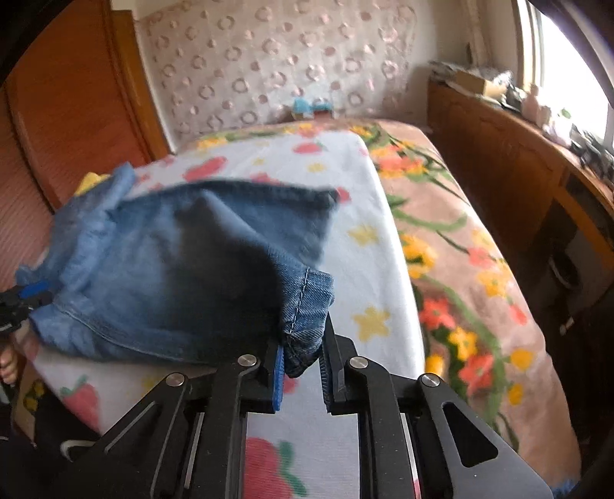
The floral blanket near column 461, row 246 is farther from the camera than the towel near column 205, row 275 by 32 cm.
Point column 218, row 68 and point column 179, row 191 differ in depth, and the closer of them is point column 179, row 191.
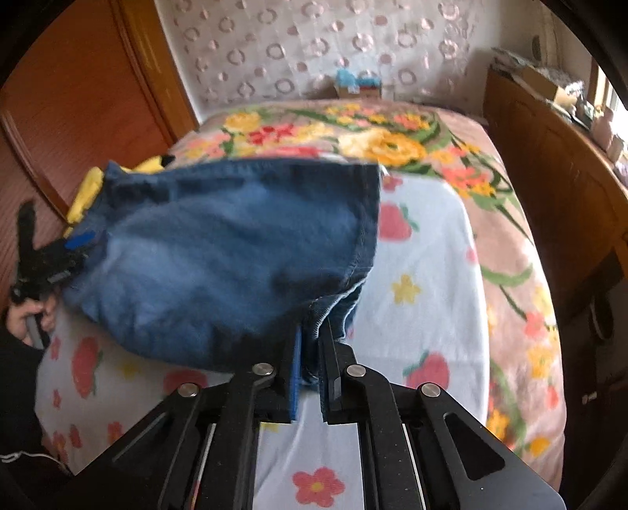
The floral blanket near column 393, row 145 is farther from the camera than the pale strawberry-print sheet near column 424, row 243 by 56 cm.
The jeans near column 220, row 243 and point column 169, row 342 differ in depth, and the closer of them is point column 169, row 342.
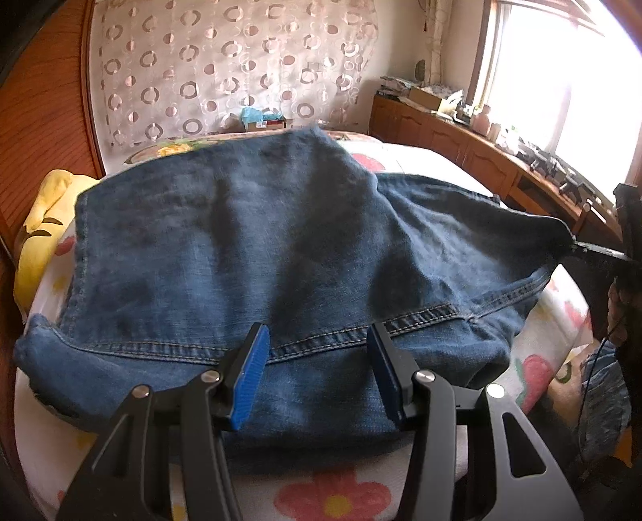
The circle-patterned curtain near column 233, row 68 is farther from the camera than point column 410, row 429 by 126 cm.
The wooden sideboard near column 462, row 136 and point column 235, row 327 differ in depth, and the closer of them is point column 235, row 327.
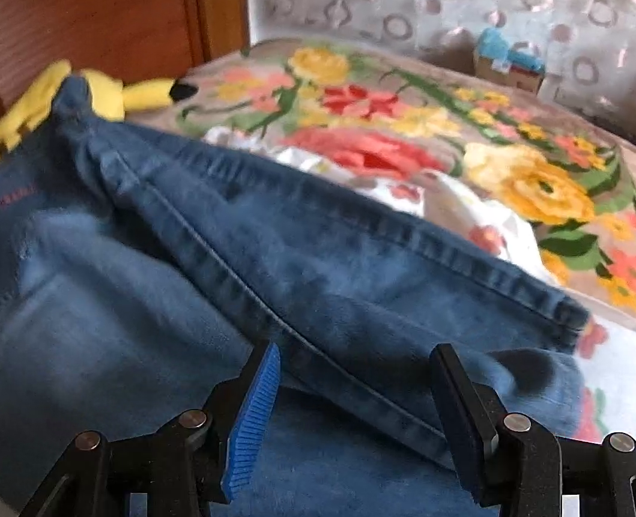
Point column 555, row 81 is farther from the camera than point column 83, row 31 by 66 cm.
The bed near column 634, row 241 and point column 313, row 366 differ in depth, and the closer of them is point column 313, row 366.
